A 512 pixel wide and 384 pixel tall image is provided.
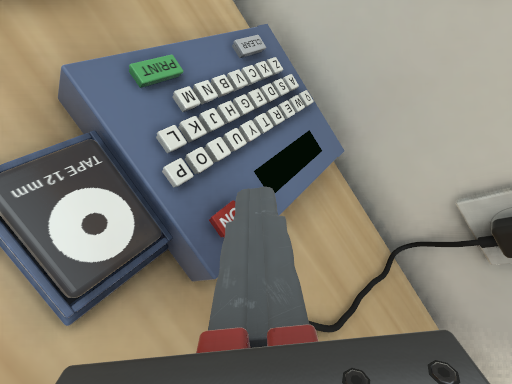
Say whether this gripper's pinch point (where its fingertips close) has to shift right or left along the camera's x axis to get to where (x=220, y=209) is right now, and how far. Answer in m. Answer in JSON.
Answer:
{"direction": "left", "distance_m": 0.024}

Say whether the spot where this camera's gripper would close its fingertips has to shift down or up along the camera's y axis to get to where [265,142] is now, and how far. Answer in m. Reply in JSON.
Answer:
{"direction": "up", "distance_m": 0.046}

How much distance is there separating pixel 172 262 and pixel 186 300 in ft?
0.090

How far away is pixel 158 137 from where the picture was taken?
0.175 metres

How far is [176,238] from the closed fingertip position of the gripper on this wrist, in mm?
56

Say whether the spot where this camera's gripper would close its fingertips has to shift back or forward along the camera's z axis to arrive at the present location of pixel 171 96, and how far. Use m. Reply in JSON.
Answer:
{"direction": "forward", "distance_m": 0.024}

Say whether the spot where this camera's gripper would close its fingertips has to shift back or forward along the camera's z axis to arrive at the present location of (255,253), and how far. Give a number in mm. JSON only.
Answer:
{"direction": "back", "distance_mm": 62}

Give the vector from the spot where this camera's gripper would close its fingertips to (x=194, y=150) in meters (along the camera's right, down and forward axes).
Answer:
(-0.040, -0.032, 0.015)

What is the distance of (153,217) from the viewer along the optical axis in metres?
0.175

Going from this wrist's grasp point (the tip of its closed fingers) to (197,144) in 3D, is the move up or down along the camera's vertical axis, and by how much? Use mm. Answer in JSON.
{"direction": "up", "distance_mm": 37}

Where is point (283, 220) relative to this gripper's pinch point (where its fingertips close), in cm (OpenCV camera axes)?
(1.2, 0.7, -4.3)

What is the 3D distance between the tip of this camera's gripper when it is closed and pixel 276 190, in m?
0.059

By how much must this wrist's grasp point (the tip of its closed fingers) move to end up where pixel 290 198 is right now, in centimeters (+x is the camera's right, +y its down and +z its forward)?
(2.8, 0.0, 6.4)

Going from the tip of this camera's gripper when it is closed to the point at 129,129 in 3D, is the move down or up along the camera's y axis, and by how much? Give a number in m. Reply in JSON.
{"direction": "up", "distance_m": 0.042}

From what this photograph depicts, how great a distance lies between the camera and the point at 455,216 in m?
0.315

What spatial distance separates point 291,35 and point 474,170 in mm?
238

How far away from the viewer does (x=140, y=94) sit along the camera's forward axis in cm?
17.9

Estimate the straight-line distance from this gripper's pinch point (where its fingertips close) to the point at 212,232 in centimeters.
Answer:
3.7

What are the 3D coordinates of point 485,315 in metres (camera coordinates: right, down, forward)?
(0.286, 0.154, 0.355)

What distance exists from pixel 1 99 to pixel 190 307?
0.558 feet
